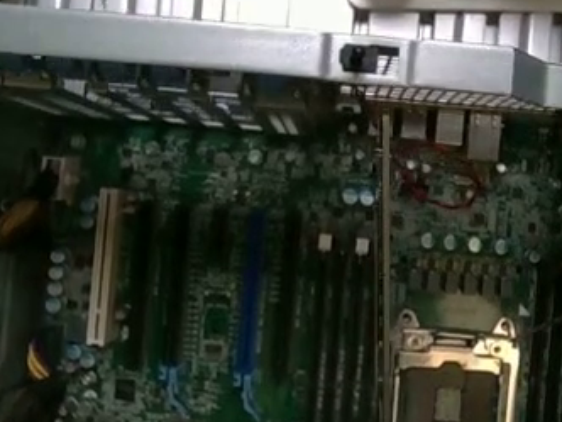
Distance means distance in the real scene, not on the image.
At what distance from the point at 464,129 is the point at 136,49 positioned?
0.19m

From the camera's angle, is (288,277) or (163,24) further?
(288,277)

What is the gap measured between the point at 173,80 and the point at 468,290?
20.4 cm

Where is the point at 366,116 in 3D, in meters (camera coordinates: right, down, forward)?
(0.048, -0.053, 0.370)

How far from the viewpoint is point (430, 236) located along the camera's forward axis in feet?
1.20

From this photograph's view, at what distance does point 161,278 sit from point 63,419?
0.317 feet

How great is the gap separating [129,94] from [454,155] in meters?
0.18

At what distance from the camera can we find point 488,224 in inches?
14.65

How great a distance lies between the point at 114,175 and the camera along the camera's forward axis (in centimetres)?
38.6

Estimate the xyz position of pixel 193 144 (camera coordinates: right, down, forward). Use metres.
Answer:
(-0.049, -0.038, 0.384)

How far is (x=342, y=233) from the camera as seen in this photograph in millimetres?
376

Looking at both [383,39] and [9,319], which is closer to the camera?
[383,39]

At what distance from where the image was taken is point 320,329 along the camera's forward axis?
378mm

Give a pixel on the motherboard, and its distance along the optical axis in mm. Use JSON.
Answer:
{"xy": [220, 292], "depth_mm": 383}

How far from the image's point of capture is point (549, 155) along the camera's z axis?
1.212 ft

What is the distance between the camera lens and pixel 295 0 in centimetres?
39.5

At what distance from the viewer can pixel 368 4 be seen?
0.39m
